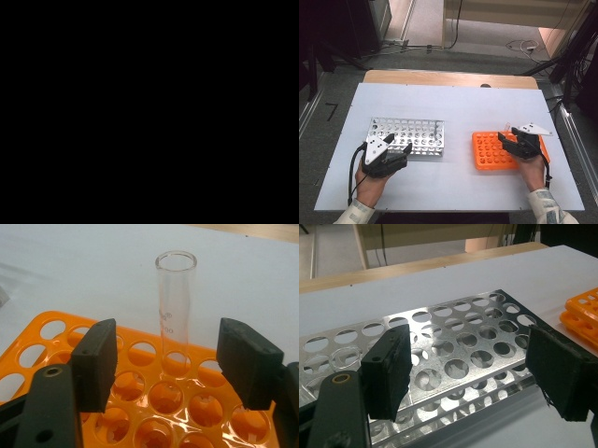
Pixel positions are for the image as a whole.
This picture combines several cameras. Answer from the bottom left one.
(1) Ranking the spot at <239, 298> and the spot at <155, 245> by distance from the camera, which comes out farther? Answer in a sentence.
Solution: Given the spot at <239, 298> and the spot at <155, 245>, the farther one from the lens is the spot at <155, 245>.
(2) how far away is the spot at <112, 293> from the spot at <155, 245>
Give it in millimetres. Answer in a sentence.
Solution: The direct distance between the spot at <155, 245> and the spot at <112, 293> works out to 110 mm.
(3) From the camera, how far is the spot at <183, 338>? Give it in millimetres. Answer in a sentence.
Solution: The spot at <183, 338> sits 100 mm from the camera.
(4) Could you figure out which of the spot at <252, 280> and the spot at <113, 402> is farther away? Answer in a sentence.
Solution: Of the spot at <252, 280> and the spot at <113, 402>, the camera is farther from the spot at <252, 280>.
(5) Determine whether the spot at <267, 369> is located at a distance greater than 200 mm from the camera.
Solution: no
